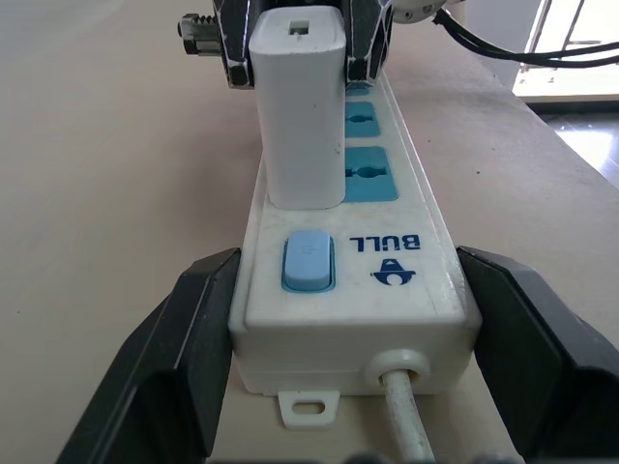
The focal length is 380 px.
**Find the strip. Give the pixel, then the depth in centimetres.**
(349, 291), 9 centimeters

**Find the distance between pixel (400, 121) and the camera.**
15 centimeters.

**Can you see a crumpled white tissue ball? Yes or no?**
No.

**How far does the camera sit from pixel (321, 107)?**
9 centimeters.

